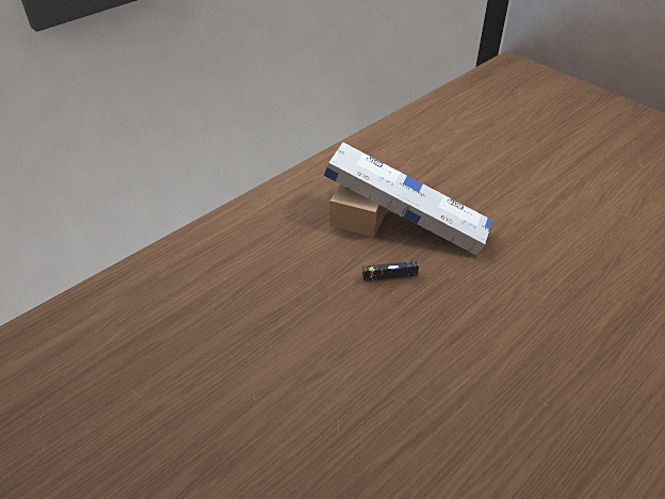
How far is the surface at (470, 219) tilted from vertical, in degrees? About 72°.
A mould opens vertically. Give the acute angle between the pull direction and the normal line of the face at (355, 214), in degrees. About 90°.
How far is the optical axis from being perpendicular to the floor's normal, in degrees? About 44°.
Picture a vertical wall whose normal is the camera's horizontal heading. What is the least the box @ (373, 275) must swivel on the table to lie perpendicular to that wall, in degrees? About 82°.
